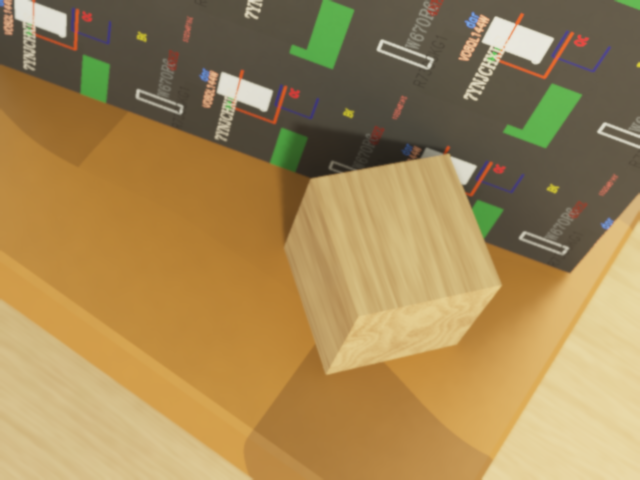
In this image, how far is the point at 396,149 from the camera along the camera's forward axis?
1.175ft

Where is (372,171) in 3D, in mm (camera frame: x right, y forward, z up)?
(14, 342, 18)

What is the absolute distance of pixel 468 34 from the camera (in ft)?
1.014

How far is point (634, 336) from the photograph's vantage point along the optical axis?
3.834 feet

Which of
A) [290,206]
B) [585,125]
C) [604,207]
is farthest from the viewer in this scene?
[290,206]

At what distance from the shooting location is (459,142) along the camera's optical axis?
1.138 feet

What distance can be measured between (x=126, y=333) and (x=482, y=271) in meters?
0.098

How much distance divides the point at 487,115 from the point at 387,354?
73 millimetres

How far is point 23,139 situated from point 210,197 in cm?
5.7

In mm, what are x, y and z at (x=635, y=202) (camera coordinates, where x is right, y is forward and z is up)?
(100, 404, 12)

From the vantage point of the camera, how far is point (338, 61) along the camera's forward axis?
13.09 inches

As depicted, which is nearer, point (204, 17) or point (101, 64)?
point (204, 17)

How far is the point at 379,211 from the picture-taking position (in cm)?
33.6

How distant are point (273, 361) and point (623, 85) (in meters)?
0.121

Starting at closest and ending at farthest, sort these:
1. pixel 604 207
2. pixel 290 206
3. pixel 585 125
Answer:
pixel 585 125 < pixel 604 207 < pixel 290 206

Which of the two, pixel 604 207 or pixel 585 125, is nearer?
pixel 585 125

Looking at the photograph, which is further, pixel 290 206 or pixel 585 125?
pixel 290 206

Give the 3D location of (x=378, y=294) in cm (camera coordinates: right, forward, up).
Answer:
(1.5, 32.5, -1.4)

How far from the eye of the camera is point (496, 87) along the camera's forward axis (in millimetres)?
323

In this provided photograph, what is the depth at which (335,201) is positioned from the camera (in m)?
0.335

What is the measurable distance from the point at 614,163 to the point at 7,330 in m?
0.796

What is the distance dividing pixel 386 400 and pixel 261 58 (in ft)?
0.329

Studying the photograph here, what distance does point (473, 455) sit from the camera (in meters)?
0.354
